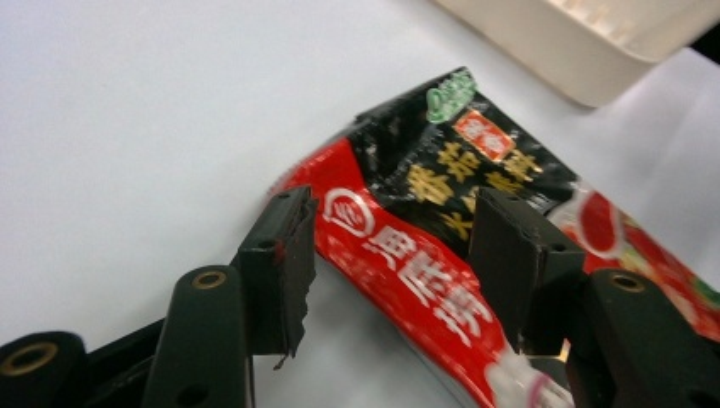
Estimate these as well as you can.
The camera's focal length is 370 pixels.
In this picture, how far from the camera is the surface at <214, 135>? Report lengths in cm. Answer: It's 19.7 cm away.
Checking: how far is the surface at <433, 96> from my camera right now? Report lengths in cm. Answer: Maybe 20.3 cm.
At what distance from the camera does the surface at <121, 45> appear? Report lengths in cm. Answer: Looks like 21.6 cm.
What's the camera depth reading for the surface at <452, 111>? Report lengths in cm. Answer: 20.6 cm from the camera.
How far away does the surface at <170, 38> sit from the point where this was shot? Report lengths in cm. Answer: Approximately 22.7 cm.
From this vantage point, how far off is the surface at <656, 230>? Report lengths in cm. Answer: It's 22.8 cm away.
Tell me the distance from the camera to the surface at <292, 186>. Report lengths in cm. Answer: 15.9 cm, roughly.
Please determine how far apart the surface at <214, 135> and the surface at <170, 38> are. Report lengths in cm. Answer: It's about 8.2 cm.
